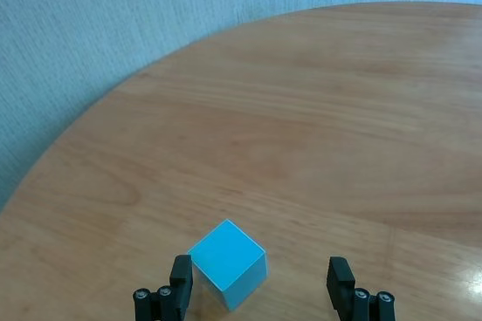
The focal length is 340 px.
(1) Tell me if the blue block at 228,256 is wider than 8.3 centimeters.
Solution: No
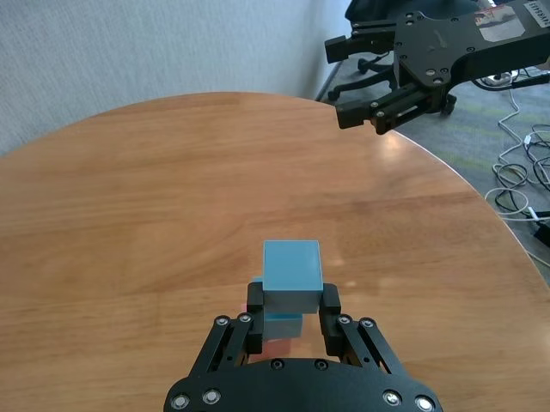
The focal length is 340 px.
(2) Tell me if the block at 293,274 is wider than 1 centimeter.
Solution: Yes
